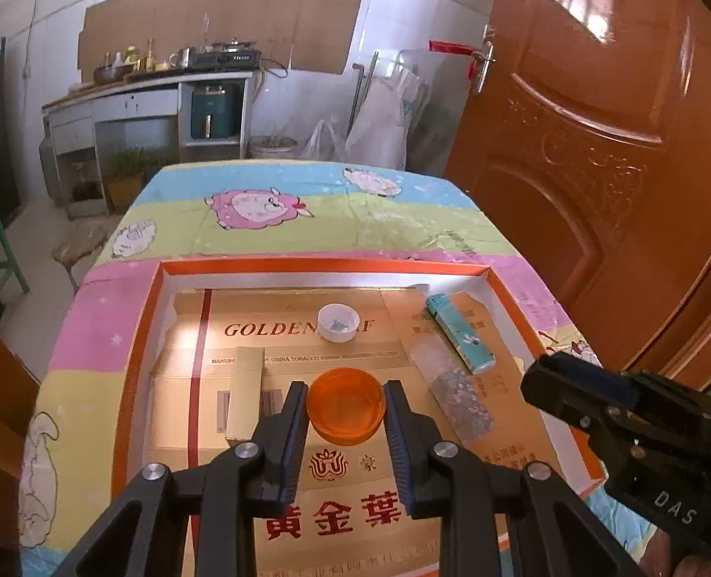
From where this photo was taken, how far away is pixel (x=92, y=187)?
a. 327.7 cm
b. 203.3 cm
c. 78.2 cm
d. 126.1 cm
d. 126.1 cm
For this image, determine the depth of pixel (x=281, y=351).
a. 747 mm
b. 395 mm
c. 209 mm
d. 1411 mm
c. 209 mm
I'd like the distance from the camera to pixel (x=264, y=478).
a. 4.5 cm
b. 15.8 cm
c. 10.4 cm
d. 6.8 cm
d. 6.8 cm
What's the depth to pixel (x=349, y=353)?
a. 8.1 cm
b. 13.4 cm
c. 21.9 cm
c. 21.9 cm
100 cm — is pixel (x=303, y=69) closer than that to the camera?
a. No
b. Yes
a. No
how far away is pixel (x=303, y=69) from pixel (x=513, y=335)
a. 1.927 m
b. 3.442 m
a. 1.927 m
